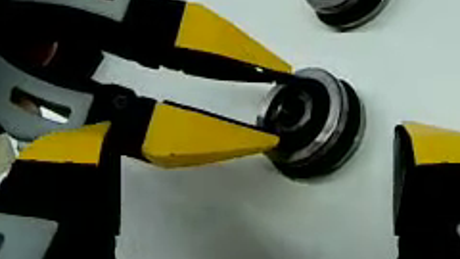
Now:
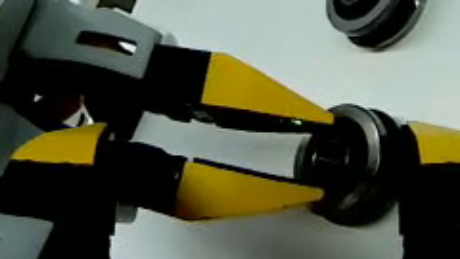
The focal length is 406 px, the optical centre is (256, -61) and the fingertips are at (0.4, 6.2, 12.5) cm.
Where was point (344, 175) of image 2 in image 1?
[301, 130]
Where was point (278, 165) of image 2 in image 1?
[239, 111]
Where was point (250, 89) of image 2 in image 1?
[220, 37]
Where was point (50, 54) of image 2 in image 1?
out of view
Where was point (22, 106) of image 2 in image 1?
[0, 46]
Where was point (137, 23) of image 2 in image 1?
out of view
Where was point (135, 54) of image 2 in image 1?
[115, 0]
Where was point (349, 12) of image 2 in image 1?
out of view
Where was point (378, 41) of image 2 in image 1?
[344, 21]
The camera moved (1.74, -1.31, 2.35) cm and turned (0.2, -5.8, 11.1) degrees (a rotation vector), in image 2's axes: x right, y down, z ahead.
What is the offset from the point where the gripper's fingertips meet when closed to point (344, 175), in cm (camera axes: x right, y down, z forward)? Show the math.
Same point in image 1: (301, 130)
Lens distortion: too large to triangulate
Depth ≈ 11.2 cm
Right of the camera ≈ 2.8 cm
Down from the camera ≈ 7.6 cm
Offset = (right, down, depth) - fingertips = (2.8, 7.6, 11.2) - (0.4, 6.2, 12.5) = (2.4, 1.4, -1.3) cm
Is that point where the fingertips would close? maybe
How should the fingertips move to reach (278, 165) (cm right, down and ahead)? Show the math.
Same point in image 1: (239, 111)
Lens distortion: too large to triangulate
Depth ≈ 16.7 cm
Right of the camera ≈ 1.0 cm
Down from the camera ≈ 10.5 cm
Offset = (right, down, depth) - fingertips = (1.0, 10.5, 16.7) - (0.4, 6.2, 12.5) = (0.6, 4.3, 4.2) cm
Is that point where the fingertips would close? no
